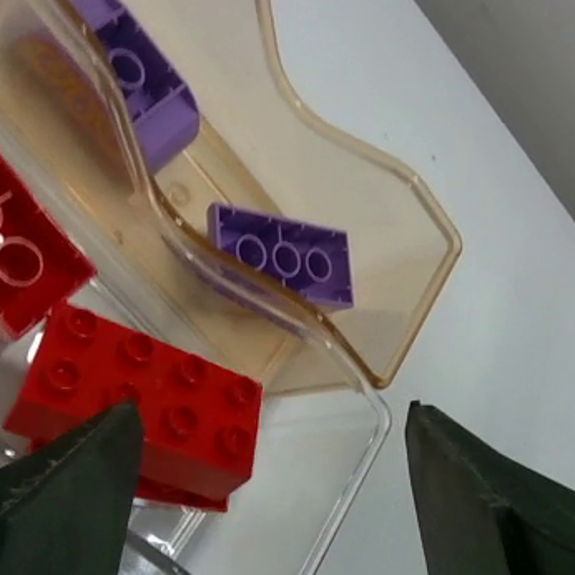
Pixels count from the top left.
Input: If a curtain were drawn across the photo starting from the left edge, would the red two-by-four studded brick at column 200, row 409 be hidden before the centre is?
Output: yes
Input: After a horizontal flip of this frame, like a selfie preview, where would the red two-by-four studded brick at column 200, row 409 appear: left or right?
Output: right
